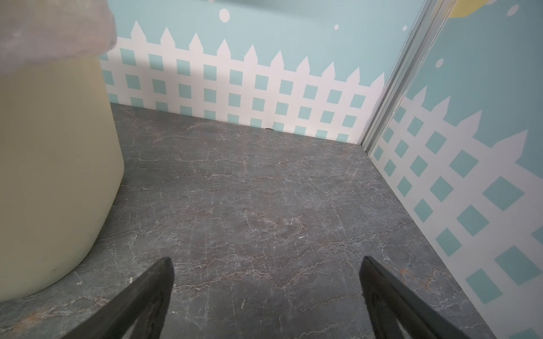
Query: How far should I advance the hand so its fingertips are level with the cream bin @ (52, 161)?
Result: 0.059 meters.
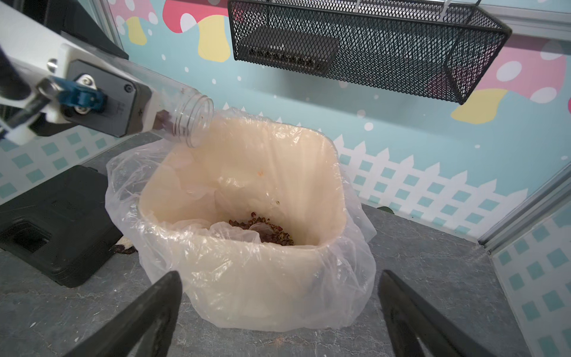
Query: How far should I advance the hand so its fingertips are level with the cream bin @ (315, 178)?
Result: 0.231 meters.
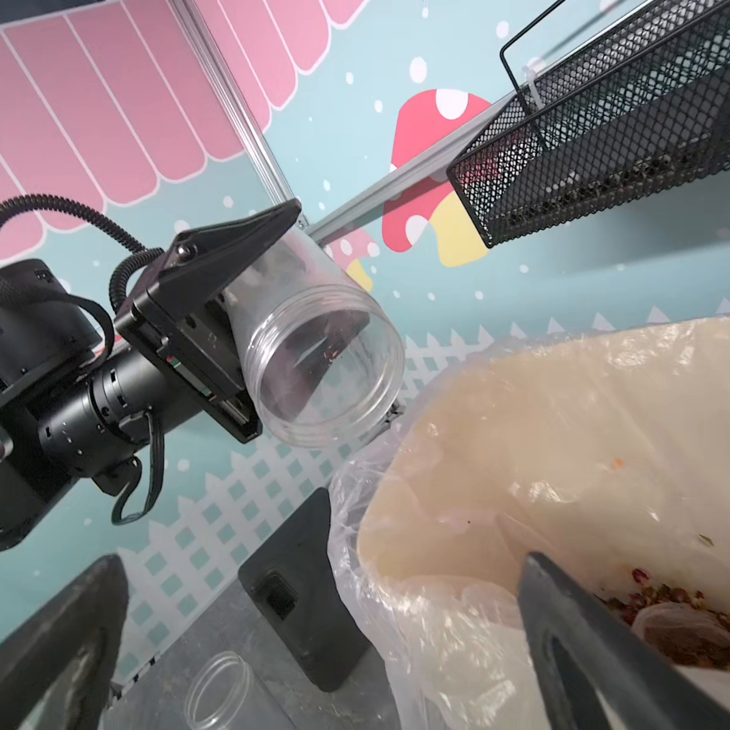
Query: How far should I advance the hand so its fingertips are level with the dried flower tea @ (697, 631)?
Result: 0.127 meters.
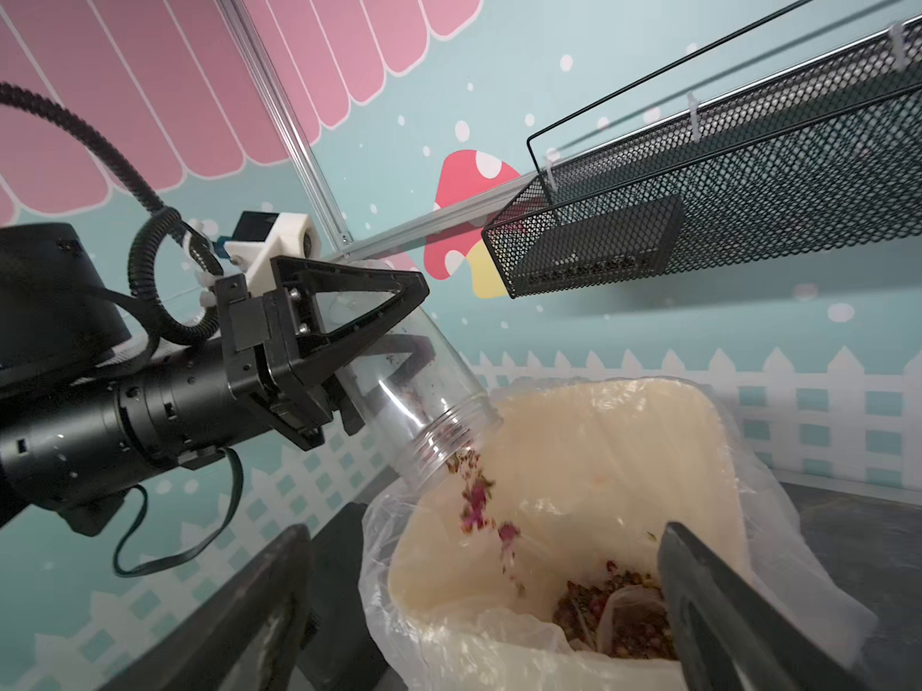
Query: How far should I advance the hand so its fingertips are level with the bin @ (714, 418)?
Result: 0.149 meters.
